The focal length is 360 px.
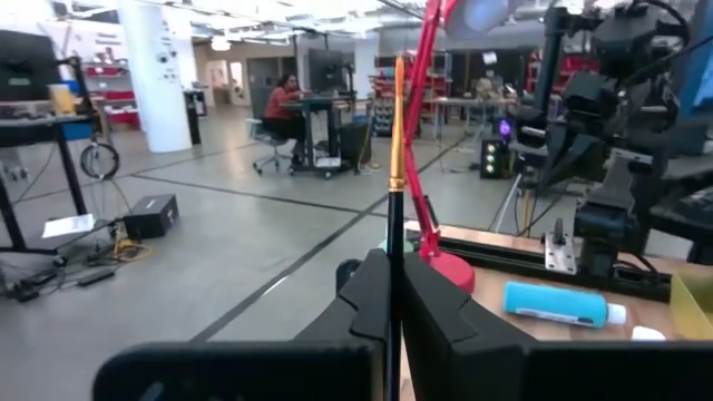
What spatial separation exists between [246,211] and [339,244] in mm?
1139

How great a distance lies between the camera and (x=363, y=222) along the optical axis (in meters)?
3.074

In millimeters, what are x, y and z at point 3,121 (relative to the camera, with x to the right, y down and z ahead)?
(-2154, -496, 2166)

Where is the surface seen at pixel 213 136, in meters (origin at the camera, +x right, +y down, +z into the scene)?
(-2.444, -1.126, 6.009)

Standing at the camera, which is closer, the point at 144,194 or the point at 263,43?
the point at 144,194

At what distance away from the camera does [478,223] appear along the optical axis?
3009 mm

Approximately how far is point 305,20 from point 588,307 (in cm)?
588.7

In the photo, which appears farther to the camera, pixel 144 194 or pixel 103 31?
pixel 103 31

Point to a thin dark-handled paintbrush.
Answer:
(398, 167)

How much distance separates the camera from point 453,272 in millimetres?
643

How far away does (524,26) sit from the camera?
18.156 feet

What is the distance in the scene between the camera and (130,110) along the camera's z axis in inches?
223.00

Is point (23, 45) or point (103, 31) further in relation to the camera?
point (103, 31)

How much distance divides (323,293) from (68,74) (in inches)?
90.64

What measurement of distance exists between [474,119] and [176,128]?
480.8 centimetres

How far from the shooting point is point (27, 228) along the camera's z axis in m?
2.741

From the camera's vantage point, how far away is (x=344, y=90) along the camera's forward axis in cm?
439.9

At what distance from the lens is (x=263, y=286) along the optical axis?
2.173 meters
